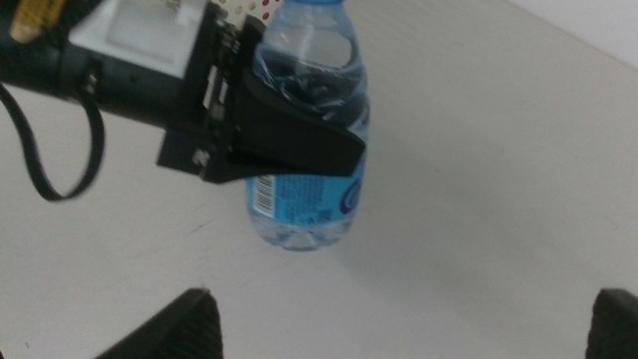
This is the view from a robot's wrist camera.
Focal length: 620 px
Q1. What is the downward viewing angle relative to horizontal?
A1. Approximately 45 deg

